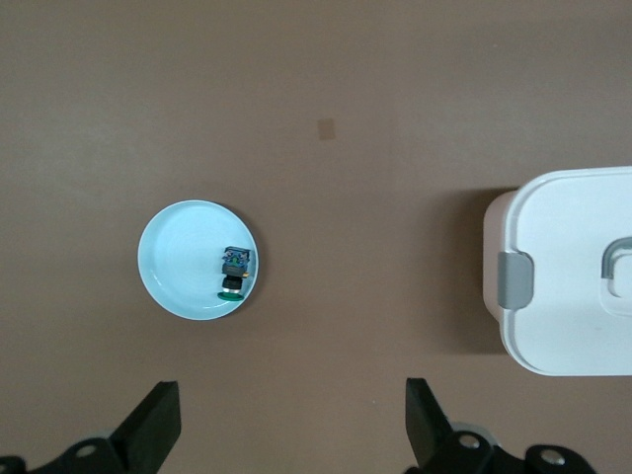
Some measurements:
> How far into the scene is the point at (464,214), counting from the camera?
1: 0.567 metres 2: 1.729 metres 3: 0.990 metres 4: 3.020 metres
1
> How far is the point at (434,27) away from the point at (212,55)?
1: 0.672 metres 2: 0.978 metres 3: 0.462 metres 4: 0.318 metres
4
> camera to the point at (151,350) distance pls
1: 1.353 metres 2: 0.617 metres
2
